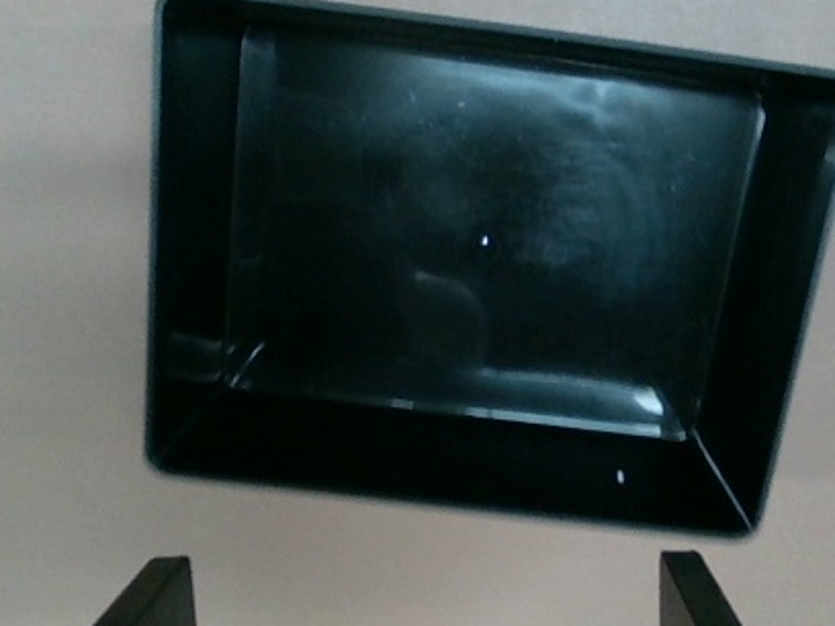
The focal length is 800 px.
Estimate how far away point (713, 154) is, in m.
0.459
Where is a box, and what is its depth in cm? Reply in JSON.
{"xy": [496, 35], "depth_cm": 36.9}
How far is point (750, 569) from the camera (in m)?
0.527
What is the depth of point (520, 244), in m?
0.474
